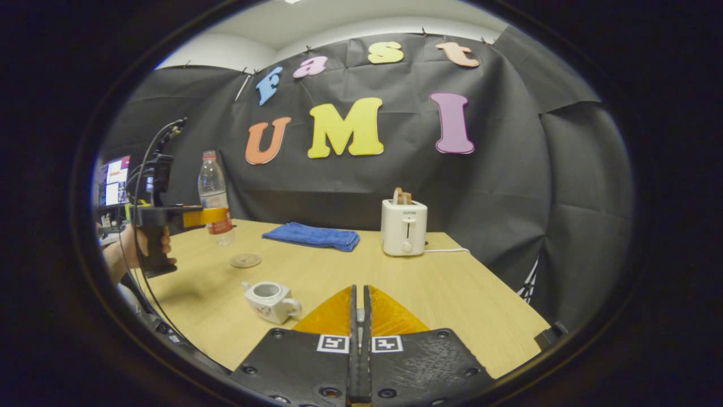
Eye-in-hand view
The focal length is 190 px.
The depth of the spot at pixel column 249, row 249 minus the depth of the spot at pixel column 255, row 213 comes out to -39.9 centimetres.
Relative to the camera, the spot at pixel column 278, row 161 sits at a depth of 83.6 centimetres.
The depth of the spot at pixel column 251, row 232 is 68.0 centimetres.
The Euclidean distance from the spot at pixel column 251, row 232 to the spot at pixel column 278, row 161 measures 43.2 centimetres.
